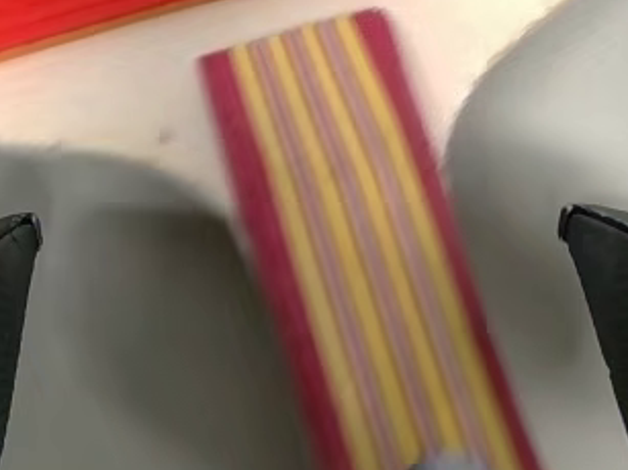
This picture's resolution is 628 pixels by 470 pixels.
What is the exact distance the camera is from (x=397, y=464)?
3.42 inches

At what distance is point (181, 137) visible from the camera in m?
0.102

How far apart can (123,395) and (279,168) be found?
0.037m

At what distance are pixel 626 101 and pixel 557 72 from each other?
0.011 meters

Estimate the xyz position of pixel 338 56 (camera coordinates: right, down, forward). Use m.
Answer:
(0.003, -0.023, 0.103)

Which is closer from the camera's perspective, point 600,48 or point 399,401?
point 399,401

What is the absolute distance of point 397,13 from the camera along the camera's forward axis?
11.0cm

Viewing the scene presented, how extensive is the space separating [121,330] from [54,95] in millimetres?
33

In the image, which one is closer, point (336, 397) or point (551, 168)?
point (336, 397)

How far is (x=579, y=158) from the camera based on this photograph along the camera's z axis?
12.6cm

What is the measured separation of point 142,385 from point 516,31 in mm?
70

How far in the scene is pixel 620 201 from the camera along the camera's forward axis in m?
0.125

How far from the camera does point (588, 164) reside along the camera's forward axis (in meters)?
0.126

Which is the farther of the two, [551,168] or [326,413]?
[551,168]

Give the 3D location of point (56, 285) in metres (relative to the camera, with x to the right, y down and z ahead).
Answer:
(-0.036, 0.007, 0.109)

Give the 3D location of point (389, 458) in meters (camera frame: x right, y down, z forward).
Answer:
(0.008, 0.023, 0.087)

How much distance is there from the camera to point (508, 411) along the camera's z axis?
0.092m

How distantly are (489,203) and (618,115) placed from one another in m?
0.026

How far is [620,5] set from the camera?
132 mm

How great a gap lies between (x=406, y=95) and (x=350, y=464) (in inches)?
1.77

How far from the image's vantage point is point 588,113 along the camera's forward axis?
12.8 centimetres
